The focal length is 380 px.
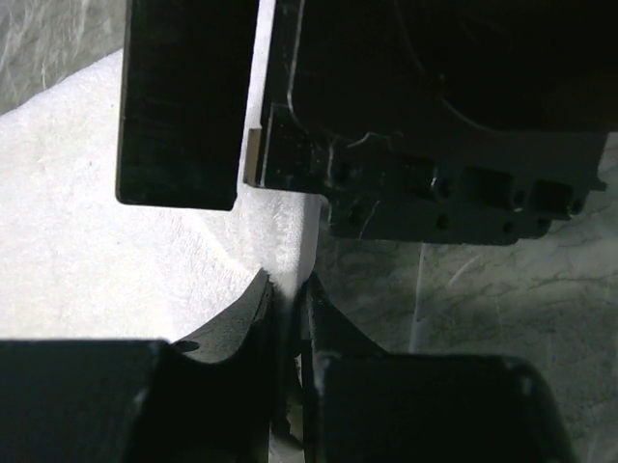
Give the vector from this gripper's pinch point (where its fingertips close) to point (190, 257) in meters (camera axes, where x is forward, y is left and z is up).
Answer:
(0.042, 0.053, 0.006)

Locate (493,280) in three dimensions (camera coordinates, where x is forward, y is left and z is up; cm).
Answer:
(16.0, -7.9, -2.0)

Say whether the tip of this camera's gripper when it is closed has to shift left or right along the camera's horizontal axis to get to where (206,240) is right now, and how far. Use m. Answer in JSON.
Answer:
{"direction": "left", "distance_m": 0.044}

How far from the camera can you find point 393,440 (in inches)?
1.15

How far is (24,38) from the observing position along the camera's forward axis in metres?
0.296

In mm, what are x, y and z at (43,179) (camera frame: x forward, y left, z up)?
(234, 165, 34)

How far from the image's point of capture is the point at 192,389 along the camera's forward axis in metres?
0.039

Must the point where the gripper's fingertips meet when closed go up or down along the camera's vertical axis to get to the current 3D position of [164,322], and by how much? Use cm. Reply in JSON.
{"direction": "down", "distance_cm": 2.9}

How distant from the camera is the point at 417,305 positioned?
0.172 meters

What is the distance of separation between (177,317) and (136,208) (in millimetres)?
64

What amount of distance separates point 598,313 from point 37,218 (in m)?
0.304

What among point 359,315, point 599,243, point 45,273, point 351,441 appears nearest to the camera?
point 351,441

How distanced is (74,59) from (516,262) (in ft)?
1.029

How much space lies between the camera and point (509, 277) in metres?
0.158

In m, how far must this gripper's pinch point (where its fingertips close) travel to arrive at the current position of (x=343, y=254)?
0.045

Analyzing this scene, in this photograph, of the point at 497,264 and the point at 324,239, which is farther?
the point at 324,239

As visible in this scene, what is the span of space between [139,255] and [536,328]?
0.638 feet

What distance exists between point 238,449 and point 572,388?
0.147 meters

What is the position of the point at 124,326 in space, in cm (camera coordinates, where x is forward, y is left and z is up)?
(21.0, 10.3, -5.2)

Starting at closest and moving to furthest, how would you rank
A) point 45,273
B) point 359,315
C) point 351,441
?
point 351,441
point 359,315
point 45,273

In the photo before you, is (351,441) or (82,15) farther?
(82,15)

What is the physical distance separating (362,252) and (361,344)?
10.6 cm

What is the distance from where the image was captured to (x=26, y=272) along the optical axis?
0.245 meters

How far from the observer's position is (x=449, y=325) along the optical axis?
0.166 metres

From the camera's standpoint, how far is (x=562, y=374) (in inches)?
5.86

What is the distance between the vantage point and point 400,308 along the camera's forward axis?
0.574ft

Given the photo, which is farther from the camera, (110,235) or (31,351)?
(110,235)
